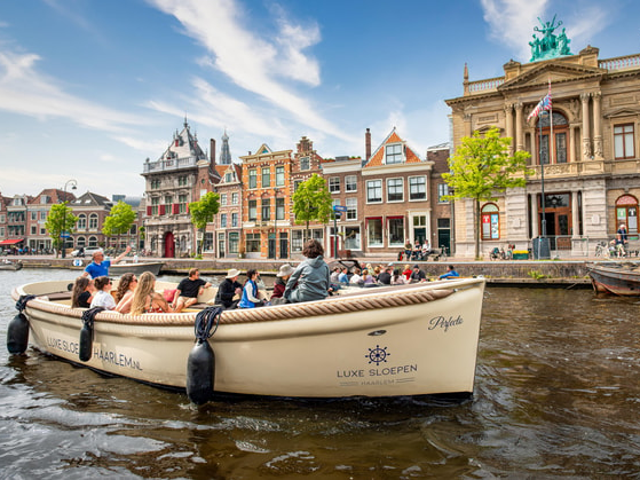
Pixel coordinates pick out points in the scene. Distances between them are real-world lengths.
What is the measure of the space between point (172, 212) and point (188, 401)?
144 feet

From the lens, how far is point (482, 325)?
30.4ft

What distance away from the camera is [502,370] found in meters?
5.85

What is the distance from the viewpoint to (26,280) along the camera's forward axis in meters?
25.5

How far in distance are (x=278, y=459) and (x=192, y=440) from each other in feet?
3.33

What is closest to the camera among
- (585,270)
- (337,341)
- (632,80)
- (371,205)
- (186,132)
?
(337,341)

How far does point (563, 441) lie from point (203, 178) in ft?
147

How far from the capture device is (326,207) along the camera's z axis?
29636 millimetres

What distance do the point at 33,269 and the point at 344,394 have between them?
43.4 meters

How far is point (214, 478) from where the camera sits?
10.8ft

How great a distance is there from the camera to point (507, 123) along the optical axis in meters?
25.9

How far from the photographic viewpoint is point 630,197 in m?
23.3

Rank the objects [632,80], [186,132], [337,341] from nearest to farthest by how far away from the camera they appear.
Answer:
[337,341]
[632,80]
[186,132]

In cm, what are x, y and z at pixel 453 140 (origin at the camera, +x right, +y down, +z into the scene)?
(973, -723, 2787)

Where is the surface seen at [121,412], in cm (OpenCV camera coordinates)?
(-237, 207, 467)

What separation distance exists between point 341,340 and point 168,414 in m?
2.32

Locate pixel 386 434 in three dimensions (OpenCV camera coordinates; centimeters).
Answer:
(67, 197, 390)

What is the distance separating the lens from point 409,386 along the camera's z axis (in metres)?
4.14

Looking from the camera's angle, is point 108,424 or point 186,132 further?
point 186,132

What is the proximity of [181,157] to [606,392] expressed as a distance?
48.4 meters

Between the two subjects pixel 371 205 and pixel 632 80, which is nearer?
pixel 632 80

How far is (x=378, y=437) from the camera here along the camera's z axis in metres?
3.86

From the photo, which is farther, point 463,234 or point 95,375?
point 463,234
